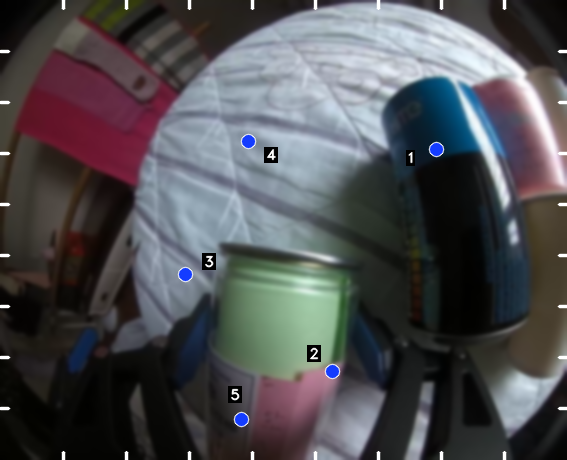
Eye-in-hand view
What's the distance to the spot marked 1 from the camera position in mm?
Approx. 61 mm

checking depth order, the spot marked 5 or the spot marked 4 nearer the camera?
The spot marked 5

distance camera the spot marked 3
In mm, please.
Approx. 166 mm

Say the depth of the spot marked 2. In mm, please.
Approx. 76 mm

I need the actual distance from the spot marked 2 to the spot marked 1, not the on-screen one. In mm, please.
Approx. 97 mm

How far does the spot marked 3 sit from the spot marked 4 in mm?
Approx. 119 mm

